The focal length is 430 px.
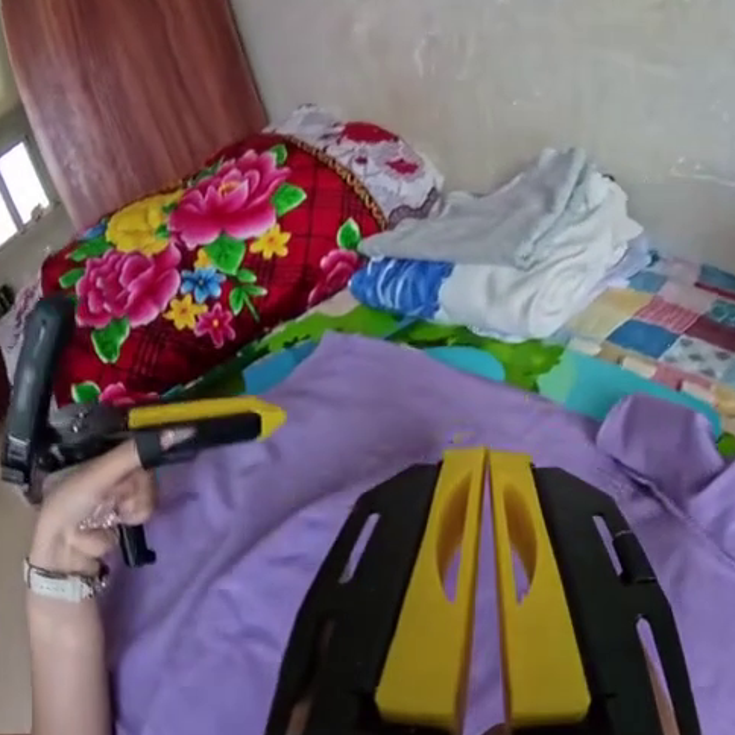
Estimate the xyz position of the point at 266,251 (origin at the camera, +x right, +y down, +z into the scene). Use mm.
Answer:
(-206, -233, 861)

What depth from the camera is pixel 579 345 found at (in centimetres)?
51.4

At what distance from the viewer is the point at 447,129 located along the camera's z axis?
2.947 feet

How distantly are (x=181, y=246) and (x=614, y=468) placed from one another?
3.004 ft

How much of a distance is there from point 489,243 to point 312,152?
1.886ft

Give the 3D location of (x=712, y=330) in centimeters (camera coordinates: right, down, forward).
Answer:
(46.0, -7.4, 45.8)

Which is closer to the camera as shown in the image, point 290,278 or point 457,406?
point 457,406

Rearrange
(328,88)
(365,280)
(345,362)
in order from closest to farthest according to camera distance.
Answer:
(345,362) → (365,280) → (328,88)

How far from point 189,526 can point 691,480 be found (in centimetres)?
51.7

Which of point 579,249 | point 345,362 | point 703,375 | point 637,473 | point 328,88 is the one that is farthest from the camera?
point 328,88

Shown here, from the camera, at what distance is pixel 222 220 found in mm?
910

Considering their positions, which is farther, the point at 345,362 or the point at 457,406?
the point at 345,362

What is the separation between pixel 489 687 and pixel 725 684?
0.506 feet

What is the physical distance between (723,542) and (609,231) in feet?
1.494

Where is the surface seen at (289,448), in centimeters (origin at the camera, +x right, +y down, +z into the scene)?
(-9.7, 9.5, 51.7)

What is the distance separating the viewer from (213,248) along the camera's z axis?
2.876ft

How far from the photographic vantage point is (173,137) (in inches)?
53.52

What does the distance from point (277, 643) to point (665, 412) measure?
369mm

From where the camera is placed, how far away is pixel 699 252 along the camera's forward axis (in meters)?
0.559

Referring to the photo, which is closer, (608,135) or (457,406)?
(457,406)

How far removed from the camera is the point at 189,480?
1.722ft

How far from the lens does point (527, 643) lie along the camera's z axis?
0.185 ft

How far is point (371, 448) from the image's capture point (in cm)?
47.1
